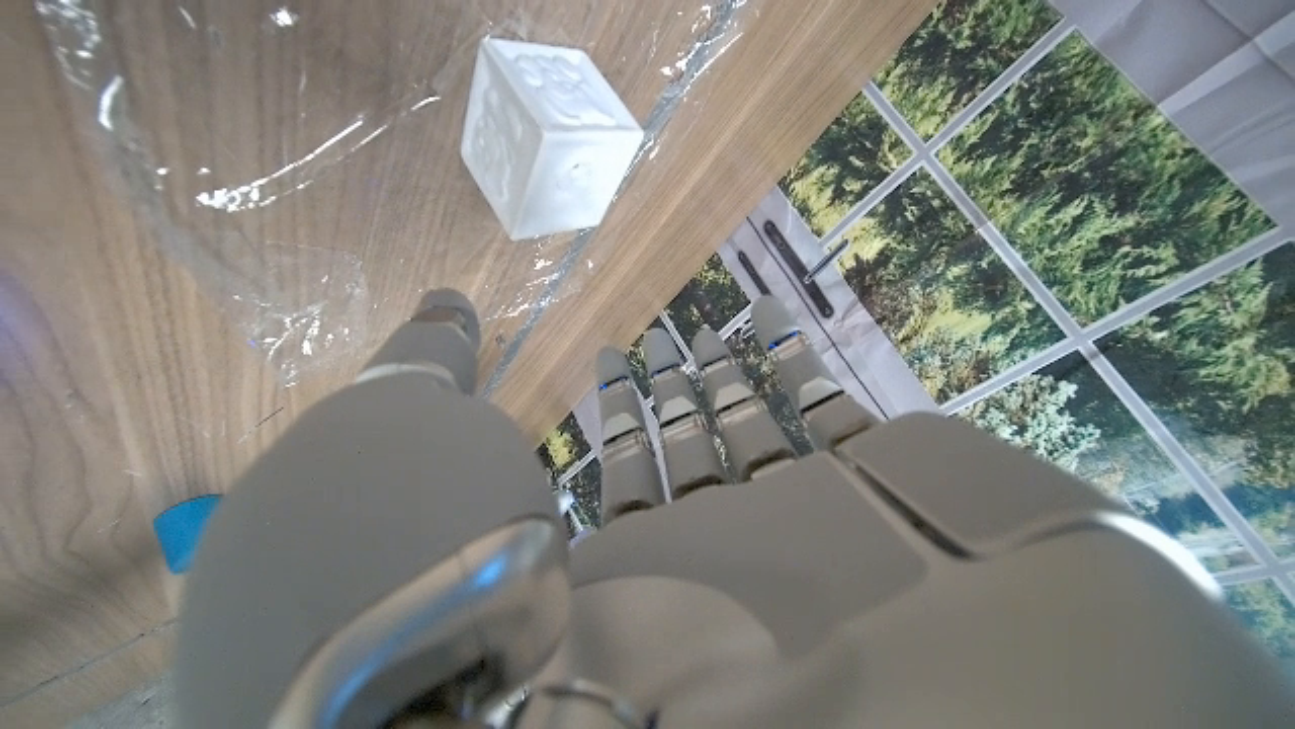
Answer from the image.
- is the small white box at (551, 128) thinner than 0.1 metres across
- yes
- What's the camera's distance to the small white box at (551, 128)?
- 17.5 centimetres
